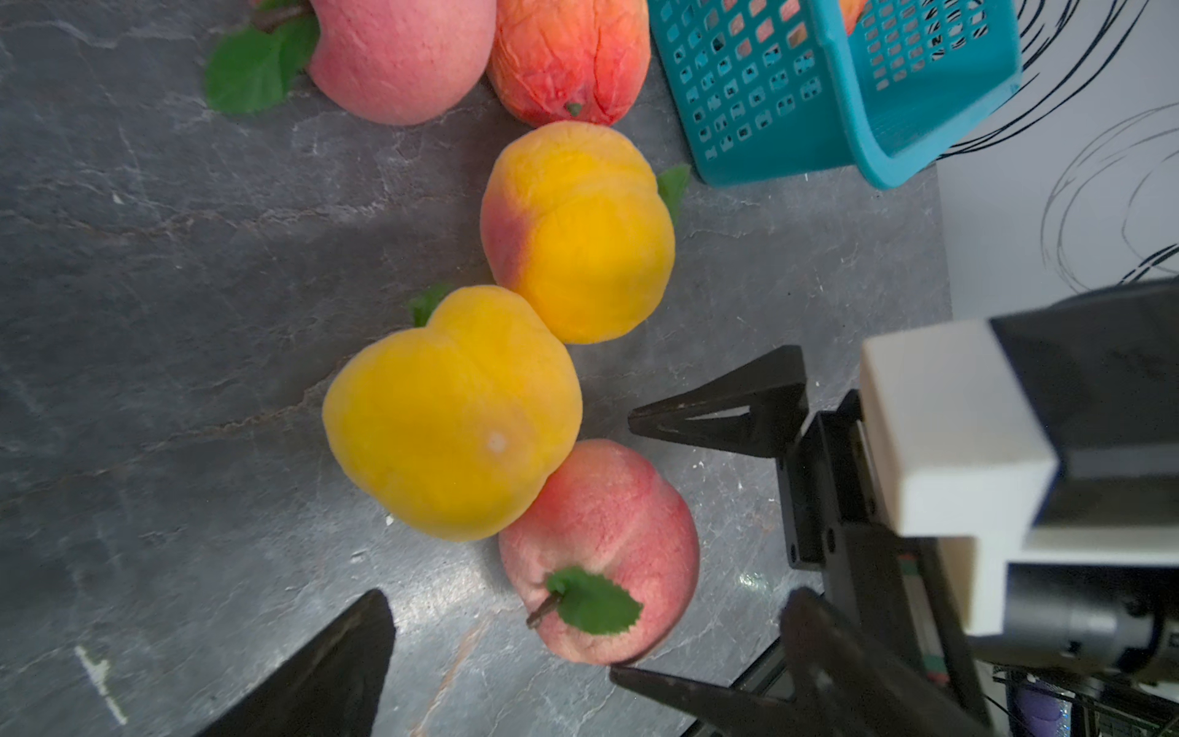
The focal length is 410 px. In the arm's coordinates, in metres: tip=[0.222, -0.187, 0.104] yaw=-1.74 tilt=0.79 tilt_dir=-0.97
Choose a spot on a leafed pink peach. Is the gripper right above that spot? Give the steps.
Leafed pink peach: pixel (600, 548)
Spot straight below the gripper: (452, 511)
Gap right in the image ≈ 0.028 m
Gap up in the image ≈ -0.001 m
Image right, in the arm's axes = (cos(yaw), sin(yaw)) = (cos(-1.74), sin(-1.74)) = (-0.168, -0.986)
Image up, in the arm's axes = (-sin(yaw), cos(yaw)) = (0.986, -0.168)
Move = gap right × image right + gap up × image up = 0.028 × (-0.168, -0.986) + (-0.001) × (0.986, -0.168) = (-0.006, -0.027) m
Target = tip + move = (0.222, -0.187) + (-0.006, -0.027) = (0.216, -0.214) m
Distance to move = √((-0.006)² + (-0.027)²) = 0.028 m
Lined up (within 0.02 m)? 0.028 ≥ 0.02, so no
